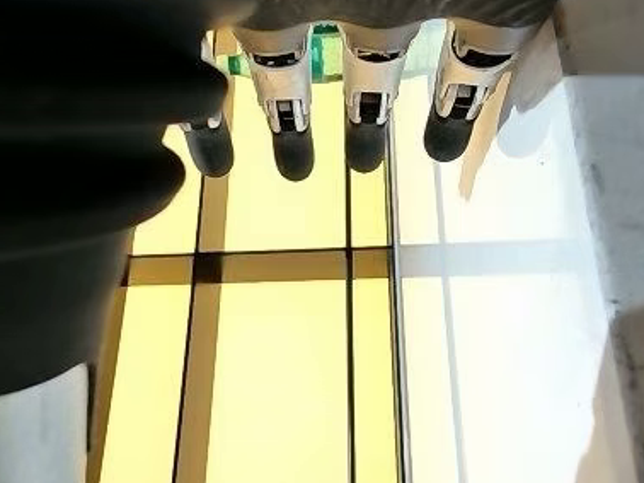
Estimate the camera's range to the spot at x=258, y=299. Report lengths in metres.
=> 0.619 m.
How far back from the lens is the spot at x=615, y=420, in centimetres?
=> 7.4 cm.
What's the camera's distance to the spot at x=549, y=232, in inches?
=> 3.8 in.
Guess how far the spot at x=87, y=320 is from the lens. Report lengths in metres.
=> 0.070 m.
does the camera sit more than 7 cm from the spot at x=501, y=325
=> Yes.
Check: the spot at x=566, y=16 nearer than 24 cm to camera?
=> Yes.
